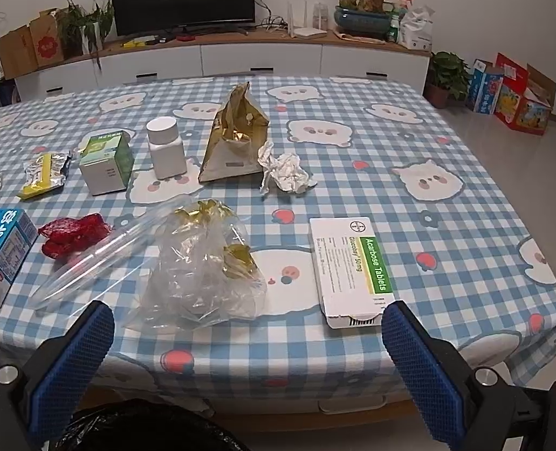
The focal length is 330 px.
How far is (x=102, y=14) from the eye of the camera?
1.30 m

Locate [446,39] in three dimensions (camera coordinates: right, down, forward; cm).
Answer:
(102.8, -108.7, 156.9)

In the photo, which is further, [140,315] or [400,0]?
[400,0]

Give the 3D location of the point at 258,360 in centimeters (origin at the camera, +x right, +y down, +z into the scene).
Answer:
(-1.4, 10.4, 24.1)

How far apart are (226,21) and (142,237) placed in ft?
4.94

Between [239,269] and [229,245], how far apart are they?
0.071ft

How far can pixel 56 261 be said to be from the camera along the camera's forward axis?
0.30 meters

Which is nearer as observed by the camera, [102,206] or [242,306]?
[242,306]

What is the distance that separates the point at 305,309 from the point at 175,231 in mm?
125

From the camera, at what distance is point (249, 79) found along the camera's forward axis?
25.66 inches

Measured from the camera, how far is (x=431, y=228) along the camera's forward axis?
13.80 inches

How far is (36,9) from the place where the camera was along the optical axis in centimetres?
124.0

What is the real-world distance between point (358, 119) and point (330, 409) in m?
0.45

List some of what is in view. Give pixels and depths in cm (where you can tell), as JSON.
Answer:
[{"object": "crumpled clear bag", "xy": [204, 271]}, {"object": "gold pouch", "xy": [234, 143], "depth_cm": 34.8}, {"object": "clear plastic tube", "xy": [105, 258]}, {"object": "white tablet box", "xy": [350, 269], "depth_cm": 27.8}, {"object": "red net wad", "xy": [73, 234]}]

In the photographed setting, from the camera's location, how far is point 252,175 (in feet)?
1.33

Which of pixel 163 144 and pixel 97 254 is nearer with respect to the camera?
pixel 97 254

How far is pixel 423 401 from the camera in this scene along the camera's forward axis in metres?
0.08

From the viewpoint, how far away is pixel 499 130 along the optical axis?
1627 mm
